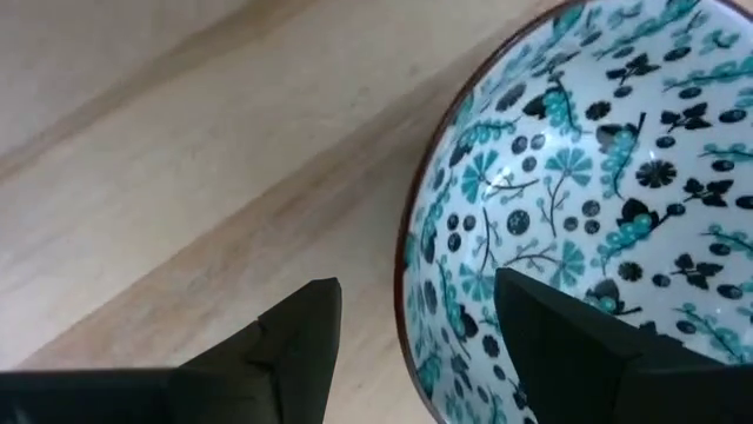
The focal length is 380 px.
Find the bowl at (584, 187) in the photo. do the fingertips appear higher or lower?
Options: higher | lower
lower
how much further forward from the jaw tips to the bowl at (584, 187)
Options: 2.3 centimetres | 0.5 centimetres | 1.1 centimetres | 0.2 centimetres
2.3 centimetres
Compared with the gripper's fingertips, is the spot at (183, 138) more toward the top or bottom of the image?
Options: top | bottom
top
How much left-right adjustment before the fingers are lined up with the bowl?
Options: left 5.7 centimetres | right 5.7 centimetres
right 5.7 centimetres
